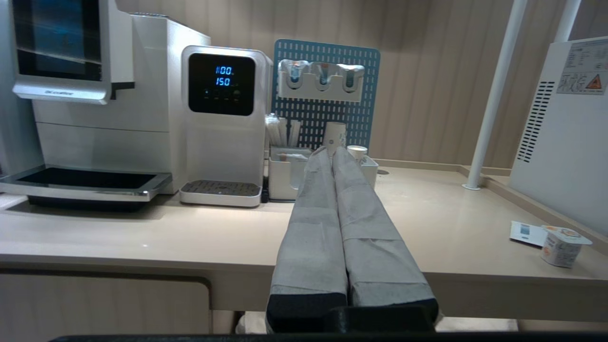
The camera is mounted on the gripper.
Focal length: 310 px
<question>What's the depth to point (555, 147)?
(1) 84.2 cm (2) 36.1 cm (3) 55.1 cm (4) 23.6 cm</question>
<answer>(1) 84.2 cm</answer>
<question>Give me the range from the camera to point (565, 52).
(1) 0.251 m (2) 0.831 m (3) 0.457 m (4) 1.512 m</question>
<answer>(2) 0.831 m</answer>
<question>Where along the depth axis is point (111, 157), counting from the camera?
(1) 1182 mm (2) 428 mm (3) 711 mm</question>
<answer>(3) 711 mm</answer>
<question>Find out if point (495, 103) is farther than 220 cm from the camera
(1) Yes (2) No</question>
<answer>(2) No</answer>
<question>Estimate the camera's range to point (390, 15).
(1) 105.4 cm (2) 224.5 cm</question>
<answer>(1) 105.4 cm</answer>
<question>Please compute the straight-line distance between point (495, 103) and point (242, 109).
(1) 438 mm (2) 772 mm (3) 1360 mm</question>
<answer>(2) 772 mm</answer>
